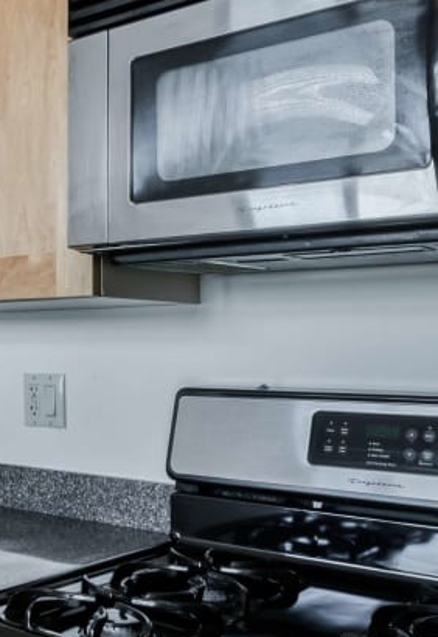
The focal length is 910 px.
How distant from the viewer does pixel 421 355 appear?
1423 millimetres

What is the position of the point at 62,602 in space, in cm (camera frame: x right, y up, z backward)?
(-20, -37, -119)

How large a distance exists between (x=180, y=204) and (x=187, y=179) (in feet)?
0.12

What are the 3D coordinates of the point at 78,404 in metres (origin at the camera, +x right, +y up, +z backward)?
(-0.29, -0.18, -1.85)

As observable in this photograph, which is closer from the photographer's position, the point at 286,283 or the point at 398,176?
the point at 398,176

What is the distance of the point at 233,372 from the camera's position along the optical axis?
5.33 feet

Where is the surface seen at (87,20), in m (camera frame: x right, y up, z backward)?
(-0.21, 0.47, -1.42)

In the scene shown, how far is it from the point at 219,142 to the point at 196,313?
1.55 ft

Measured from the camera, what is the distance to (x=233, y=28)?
1.25 metres

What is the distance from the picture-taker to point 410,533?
4.23ft

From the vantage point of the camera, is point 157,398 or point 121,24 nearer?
point 121,24

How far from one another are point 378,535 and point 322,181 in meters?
0.52

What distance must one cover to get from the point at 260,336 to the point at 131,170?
401 mm

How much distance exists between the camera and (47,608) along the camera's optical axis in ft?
3.82

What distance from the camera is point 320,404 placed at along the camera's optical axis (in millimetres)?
1424

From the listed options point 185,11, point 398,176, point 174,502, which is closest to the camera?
point 398,176

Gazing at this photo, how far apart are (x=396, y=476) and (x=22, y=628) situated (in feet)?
1.84

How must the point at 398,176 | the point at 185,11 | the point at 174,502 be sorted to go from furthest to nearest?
the point at 174,502 → the point at 185,11 → the point at 398,176

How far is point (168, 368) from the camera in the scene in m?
1.71

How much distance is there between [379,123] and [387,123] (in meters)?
0.01

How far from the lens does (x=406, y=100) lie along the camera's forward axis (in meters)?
1.10

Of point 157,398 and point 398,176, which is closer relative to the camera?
point 398,176

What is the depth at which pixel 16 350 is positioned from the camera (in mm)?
1971
